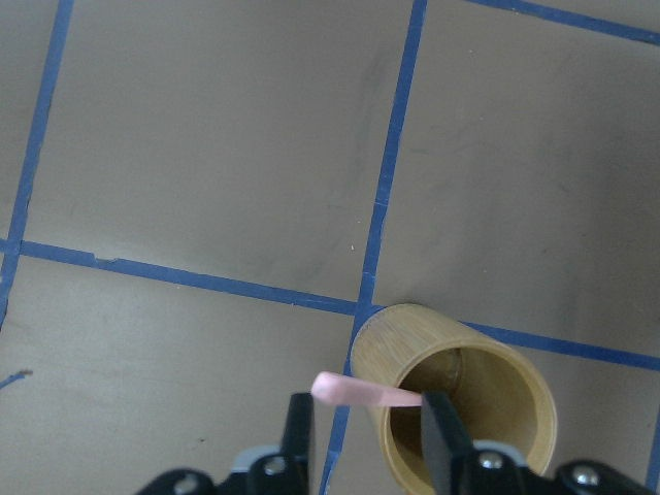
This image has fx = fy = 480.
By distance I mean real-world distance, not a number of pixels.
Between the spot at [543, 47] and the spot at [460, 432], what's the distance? 31.5 cm.
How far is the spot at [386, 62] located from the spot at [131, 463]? 33.1 cm.
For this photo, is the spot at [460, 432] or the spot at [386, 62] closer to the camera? The spot at [460, 432].
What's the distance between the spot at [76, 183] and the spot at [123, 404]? 15.5 cm.
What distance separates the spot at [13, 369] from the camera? 32.5 cm.
